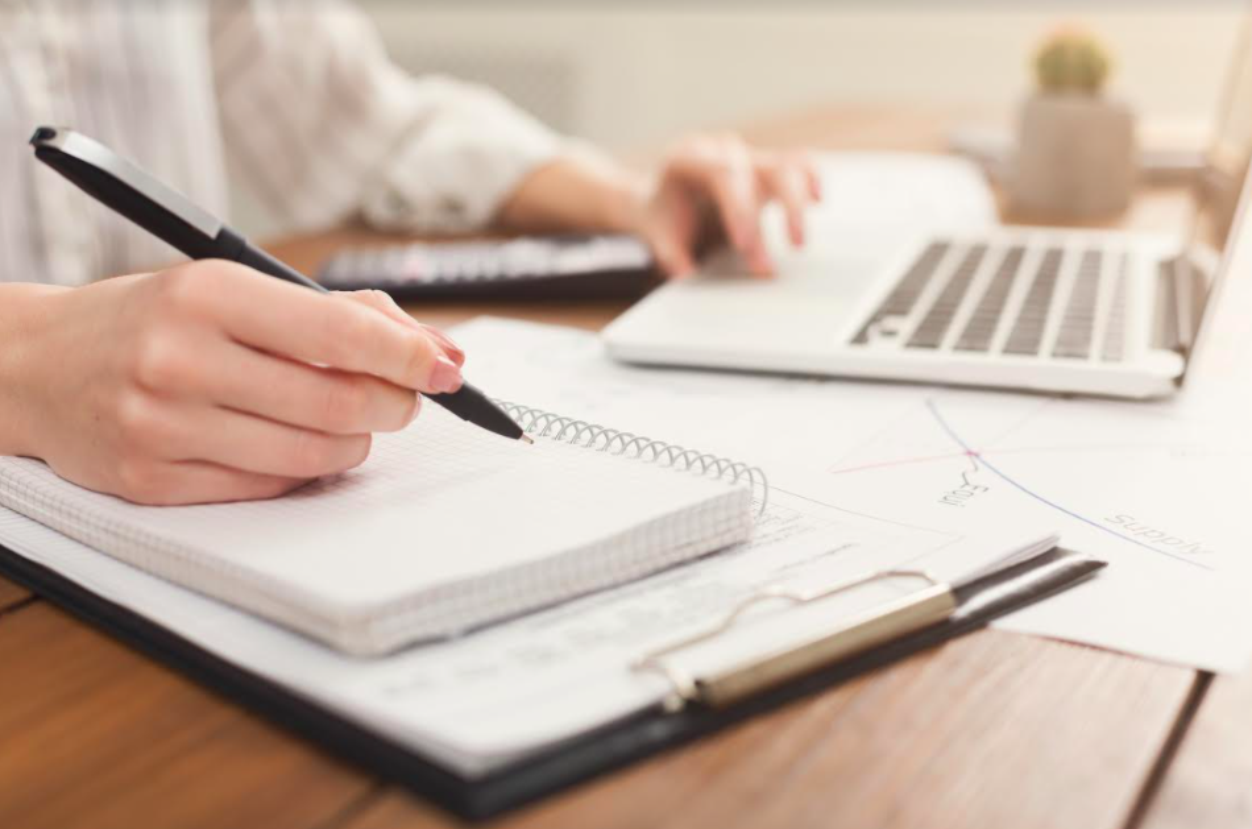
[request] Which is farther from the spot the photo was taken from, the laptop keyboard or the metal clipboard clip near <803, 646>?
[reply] the laptop keyboard
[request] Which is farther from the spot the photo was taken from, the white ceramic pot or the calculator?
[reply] the white ceramic pot
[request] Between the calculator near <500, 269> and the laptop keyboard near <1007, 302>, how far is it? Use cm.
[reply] approx. 22.7 cm
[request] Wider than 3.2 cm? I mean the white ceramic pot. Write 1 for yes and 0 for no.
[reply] 1
